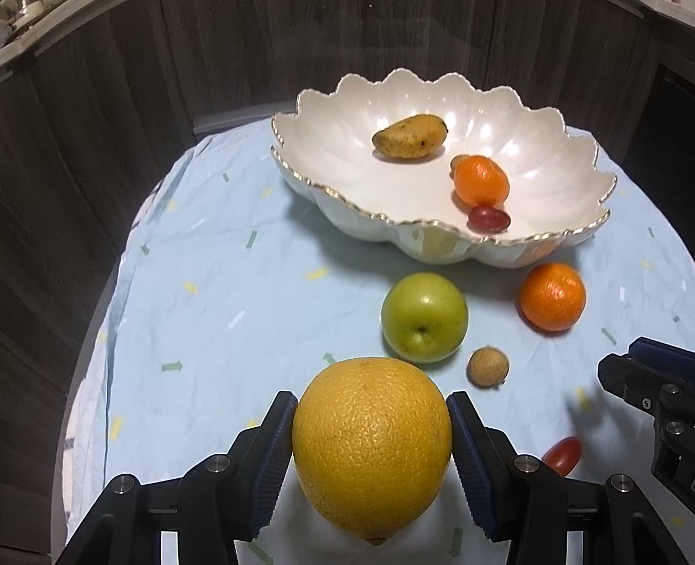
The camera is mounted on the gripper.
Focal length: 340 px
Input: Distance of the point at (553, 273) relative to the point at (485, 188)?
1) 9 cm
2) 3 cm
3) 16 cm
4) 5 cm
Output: 1
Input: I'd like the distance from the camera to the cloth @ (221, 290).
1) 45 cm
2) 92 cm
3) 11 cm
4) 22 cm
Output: 4
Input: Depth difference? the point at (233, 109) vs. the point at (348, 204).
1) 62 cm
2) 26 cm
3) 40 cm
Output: 3
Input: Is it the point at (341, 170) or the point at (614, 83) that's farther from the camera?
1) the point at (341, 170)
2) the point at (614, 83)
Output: 2
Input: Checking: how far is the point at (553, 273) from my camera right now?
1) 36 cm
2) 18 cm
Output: 2
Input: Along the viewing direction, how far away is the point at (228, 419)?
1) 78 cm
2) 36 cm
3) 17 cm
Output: 3
